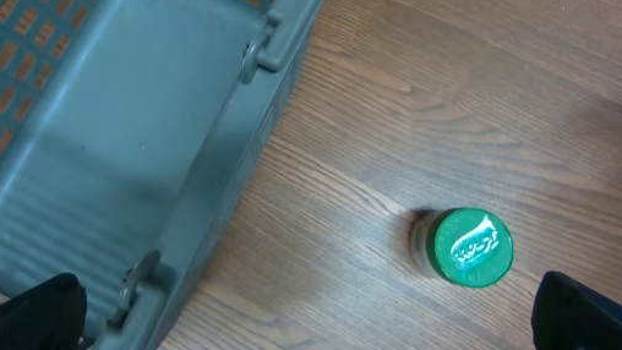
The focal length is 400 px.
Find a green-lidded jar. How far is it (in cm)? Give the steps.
Location: (459, 239)
Edge pixels: (462, 208), (462, 284)
Apparent size = 284 - 208 = 76 px
Physical size ≈ 6.1 cm
Distance = focal length × physical size / apparent size = 400 × 6.1 / 76 = 32.1 cm
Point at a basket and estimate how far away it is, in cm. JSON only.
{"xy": [103, 47], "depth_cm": 44.3}
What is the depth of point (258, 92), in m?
0.157
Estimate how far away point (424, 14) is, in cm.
45.4
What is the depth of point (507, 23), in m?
0.450
